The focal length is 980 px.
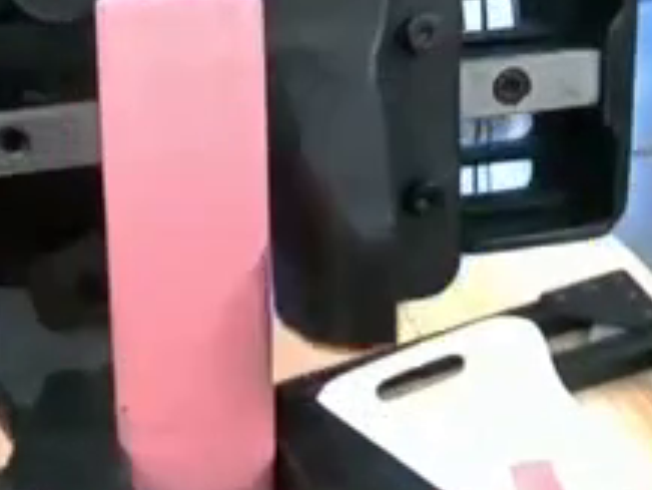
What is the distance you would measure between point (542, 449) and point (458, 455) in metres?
0.046

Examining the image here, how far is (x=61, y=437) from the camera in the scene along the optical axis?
86mm

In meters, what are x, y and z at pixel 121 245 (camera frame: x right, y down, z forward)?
(-0.019, 0.000, 0.089)

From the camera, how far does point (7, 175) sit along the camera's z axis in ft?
0.504

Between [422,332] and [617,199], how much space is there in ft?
1.817

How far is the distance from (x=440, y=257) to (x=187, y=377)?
2.77 inches

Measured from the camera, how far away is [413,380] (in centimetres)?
60.5

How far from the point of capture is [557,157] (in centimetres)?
18.4

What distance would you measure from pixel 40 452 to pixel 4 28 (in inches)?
3.45

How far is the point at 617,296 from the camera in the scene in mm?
686

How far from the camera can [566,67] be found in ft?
0.557

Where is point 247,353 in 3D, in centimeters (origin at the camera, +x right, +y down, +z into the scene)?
(-0.8, 1.1, 9.7)

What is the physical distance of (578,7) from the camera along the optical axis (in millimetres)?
177

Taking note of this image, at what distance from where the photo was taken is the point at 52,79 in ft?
0.504

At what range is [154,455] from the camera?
0.089 metres

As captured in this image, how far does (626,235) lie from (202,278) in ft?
7.187

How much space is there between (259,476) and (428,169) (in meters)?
0.067

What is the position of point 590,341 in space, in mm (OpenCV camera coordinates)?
(167, 62, 663)
